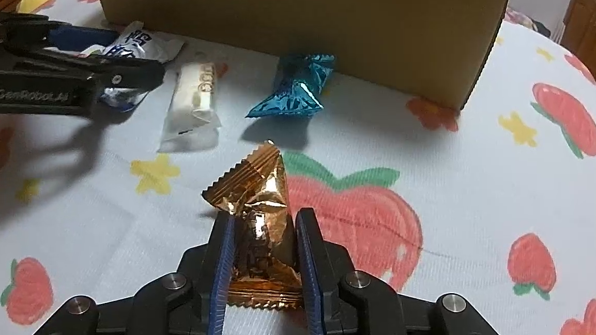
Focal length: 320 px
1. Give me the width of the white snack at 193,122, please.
2.5 cm
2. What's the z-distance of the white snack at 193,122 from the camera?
16.1 cm
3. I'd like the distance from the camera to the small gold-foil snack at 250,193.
12.1 cm
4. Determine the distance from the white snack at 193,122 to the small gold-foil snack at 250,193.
5.8 cm
